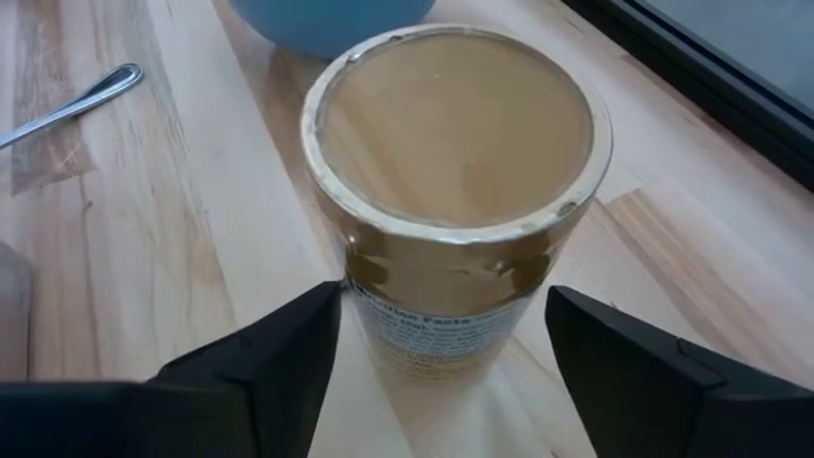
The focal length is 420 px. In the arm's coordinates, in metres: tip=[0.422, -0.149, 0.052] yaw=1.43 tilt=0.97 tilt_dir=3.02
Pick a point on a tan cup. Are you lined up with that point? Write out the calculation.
Tan cup: pixel (455, 131)
Going straight down, the gripper lands at: (447, 301)
Error right in the image ≈ 0.001 m
Error up in the image ≈ 0.023 m
Image right, in the arm's axes = (cos(yaw), sin(yaw)) = (cos(1.43), sin(1.43)) = (0.140, 0.990)
Image up, in the arm's axes = (-sin(yaw), cos(yaw)) = (-0.990, 0.140)
Move = error right * image right + error up * image up = 0.001 * (0.140, 0.990) + 0.023 * (-0.990, 0.140) = (-0.023, 0.004) m
New position = tip + move = (0.422, -0.149) + (-0.023, 0.004) = (0.399, -0.145) m
Length of the move = sqrt((-0.023)^2 + 0.004^2) = 0.023 m
Lined up (within 0.02 m)? 0.023 >= 0.02, so no
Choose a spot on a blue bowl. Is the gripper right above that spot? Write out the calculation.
Blue bowl: pixel (318, 27)
Going straight down, the gripper lands at: (447, 301)
Error right in the image ≈ -0.058 m
Error up in the image ≈ 0.160 m
Image right, in the arm's axes = (cos(yaw), sin(yaw)) = (cos(1.43), sin(1.43)) = (0.140, 0.990)
Image up, in the arm's axes = (-sin(yaw), cos(yaw)) = (-0.990, 0.140)
Move = error right * image right + error up * image up = -0.058 * (0.140, 0.990) + 0.160 * (-0.990, 0.140) = (-0.167, -0.035) m
New position = tip + move = (0.422, -0.149) + (-0.167, -0.035) = (0.255, -0.184) m
Length of the move = sqrt((-0.167)^2 + (-0.035)^2) = 0.171 m
Lined up (within 0.02 m)? 0.171 >= 0.02, so no
